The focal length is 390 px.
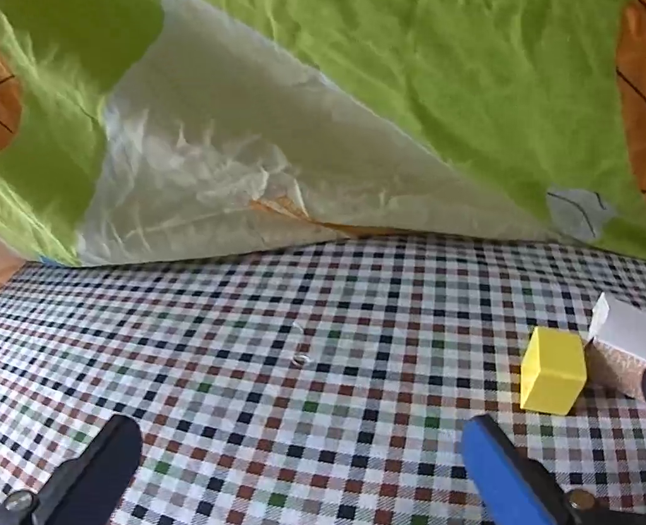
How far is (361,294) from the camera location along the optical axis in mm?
233

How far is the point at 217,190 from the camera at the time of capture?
24.5 cm

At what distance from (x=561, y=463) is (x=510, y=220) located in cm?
16.8

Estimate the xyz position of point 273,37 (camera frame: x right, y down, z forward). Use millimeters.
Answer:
(-25, -126, 189)

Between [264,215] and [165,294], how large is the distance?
0.288 ft

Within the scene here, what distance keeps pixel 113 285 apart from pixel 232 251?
0.100 m

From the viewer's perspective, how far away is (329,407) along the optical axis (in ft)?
0.553

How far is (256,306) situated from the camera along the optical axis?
0.764 ft

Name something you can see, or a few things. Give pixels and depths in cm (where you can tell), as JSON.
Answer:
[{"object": "cube", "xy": [552, 371], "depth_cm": 13.9}, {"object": "box", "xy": [644, 347]}]

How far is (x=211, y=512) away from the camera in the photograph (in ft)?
0.416

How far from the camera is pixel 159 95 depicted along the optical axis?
20.9 centimetres

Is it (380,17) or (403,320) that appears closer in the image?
(380,17)

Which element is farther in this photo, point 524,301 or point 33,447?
point 524,301

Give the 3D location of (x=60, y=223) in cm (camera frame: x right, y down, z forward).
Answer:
(-19.3, -3.5, 24.0)

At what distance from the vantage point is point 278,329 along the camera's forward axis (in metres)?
0.215

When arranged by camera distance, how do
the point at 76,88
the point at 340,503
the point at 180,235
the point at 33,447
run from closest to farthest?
the point at 340,503
the point at 33,447
the point at 76,88
the point at 180,235

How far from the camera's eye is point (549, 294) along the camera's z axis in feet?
0.703

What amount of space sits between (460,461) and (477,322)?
0.087m
